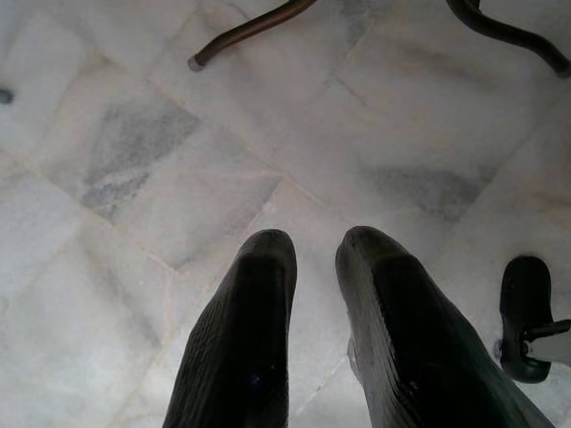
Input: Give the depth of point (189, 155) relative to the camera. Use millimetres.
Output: 727
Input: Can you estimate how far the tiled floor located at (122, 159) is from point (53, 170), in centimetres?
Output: 14.4
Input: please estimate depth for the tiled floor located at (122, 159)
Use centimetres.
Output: 74.1
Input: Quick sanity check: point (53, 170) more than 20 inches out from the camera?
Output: Yep
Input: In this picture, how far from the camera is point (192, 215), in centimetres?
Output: 71.7
